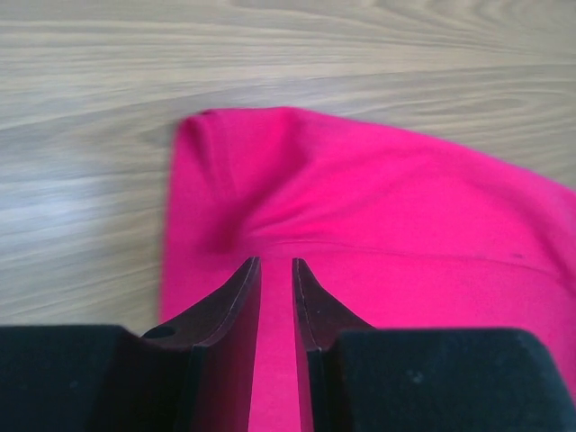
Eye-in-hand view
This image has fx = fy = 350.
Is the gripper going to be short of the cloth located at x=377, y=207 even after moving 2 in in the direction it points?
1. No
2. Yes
2.
